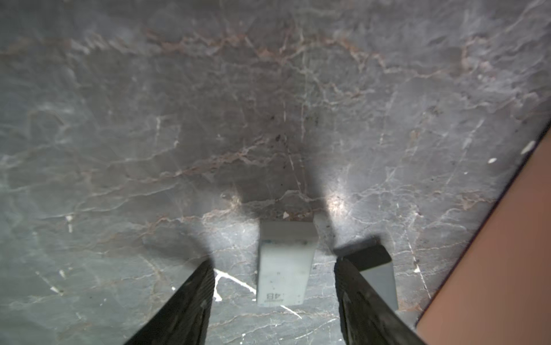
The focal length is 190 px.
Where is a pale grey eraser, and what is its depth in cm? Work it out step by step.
Pixel: (287, 243)
Edge pixels: (258, 262), (311, 265)
Span in pixels = √((311 - 258)² + (265 - 262)²) = 53 px
Physical span ≈ 2.4 cm
Distance = focal length × physical span / span in pixels = 190 × 2.4 / 53 = 8.6 cm
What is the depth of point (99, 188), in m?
0.071
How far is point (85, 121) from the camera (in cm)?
6.1
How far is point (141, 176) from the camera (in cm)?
7.1
